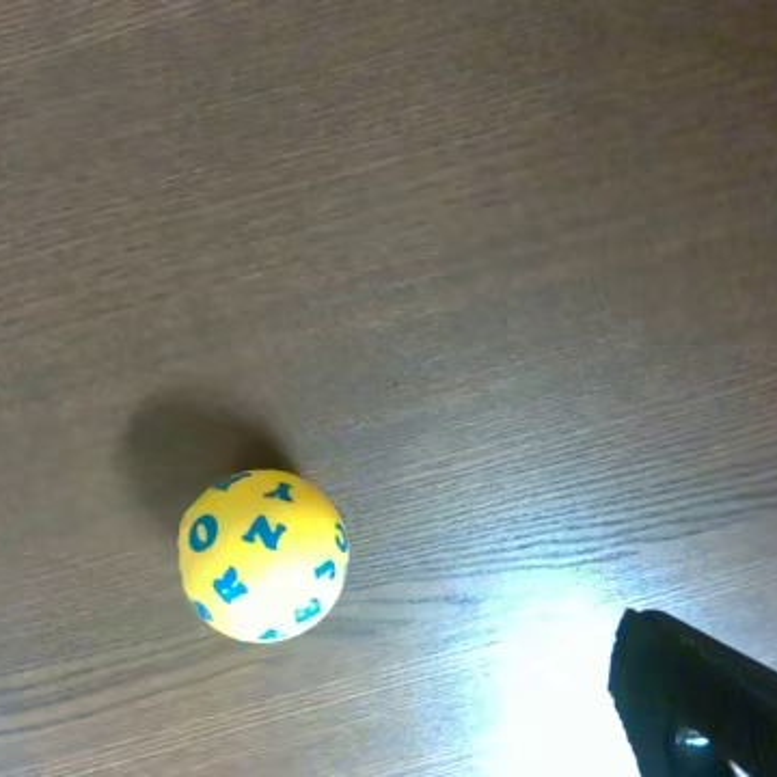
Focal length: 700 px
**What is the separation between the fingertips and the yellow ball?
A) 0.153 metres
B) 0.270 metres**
A

